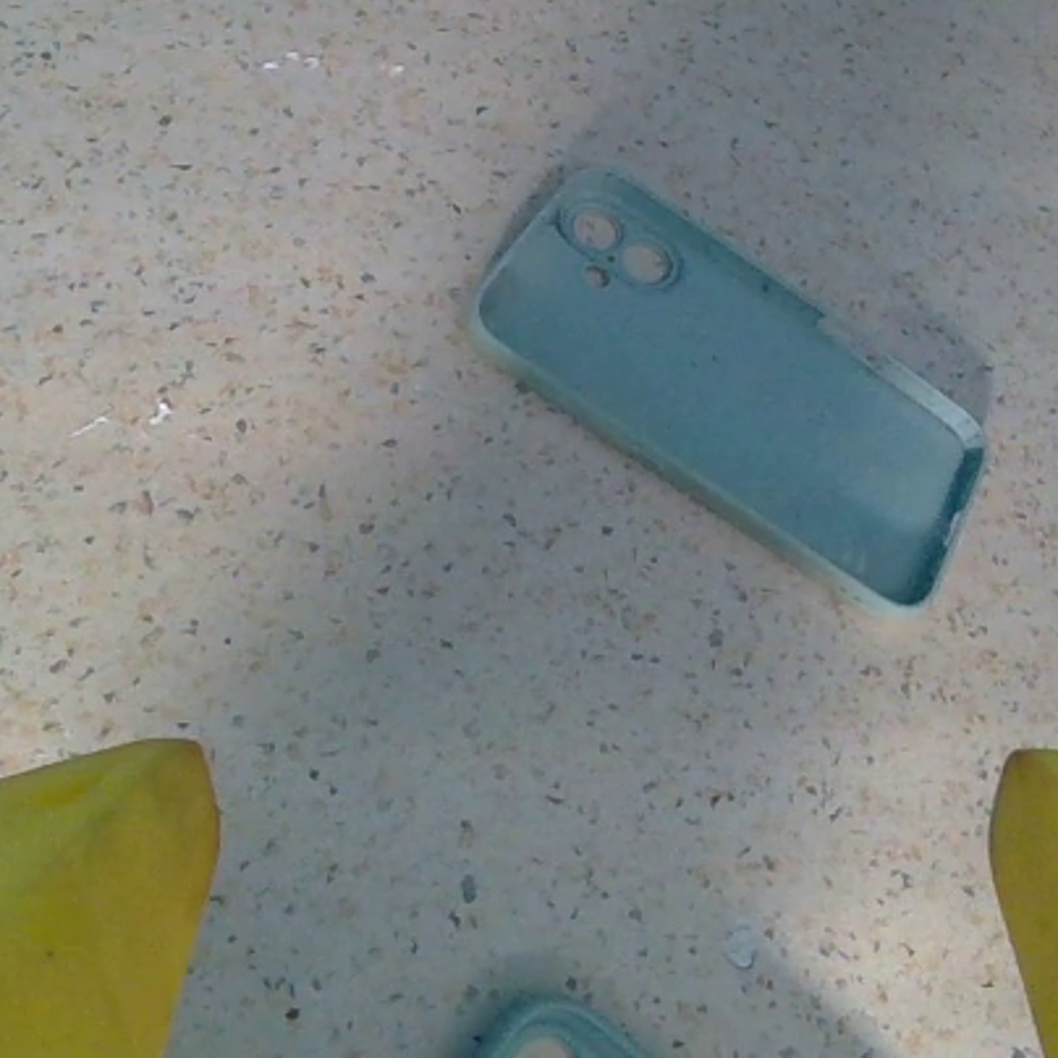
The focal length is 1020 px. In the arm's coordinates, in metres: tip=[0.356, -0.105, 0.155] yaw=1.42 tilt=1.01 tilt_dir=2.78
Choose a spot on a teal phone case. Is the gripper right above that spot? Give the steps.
Teal phone case: at (614, 305)
Where the gripper would land: (390, 904)
Gap right in the image ~ 0.048 m
Gap up in the image ~ 0.159 m
Image right, in the arm's axes = (cos(yaw), sin(yaw)) = (cos(1.42), sin(1.42)) = (0.150, 0.989)
Image up, in the arm's axes = (-sin(yaw), cos(yaw)) = (-0.989, 0.150)
Move = gap right * image right + gap up * image up = 0.048 * (0.150, 0.989) + 0.159 * (-0.989, 0.150) = (-0.150, 0.071) m
New position = tip + move = (0.356, -0.105) + (-0.150, 0.071) = (0.206, -0.034) m
Distance to move = sqrt((-0.150)**2 + 0.071**2) = 0.166 m
Lined up (within 0.02 m)? 0.166 >= 0.02, so no
